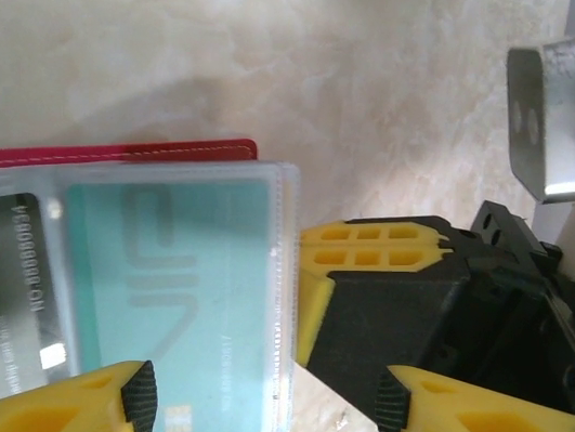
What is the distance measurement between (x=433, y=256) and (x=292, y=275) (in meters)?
0.044

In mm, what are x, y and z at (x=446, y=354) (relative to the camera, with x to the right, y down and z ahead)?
(47, 41, 128)

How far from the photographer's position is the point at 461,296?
121mm

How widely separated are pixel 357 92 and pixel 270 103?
0.064 m

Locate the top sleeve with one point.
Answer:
(287, 214)

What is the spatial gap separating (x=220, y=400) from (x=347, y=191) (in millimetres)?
127

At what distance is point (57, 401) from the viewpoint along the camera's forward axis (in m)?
0.069

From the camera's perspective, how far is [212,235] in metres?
0.116

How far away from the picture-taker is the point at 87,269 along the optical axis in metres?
0.110

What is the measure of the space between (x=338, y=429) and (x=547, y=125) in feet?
0.728

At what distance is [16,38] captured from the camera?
0.323 feet

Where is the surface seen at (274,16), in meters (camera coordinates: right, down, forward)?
(-0.005, -0.075, 0.162)

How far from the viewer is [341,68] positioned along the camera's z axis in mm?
200

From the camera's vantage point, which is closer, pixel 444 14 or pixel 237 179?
pixel 237 179

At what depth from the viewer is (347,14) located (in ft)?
0.643

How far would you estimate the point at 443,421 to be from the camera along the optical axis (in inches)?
2.66

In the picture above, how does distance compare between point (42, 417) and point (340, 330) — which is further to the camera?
point (340, 330)

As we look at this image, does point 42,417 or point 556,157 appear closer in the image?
point 42,417
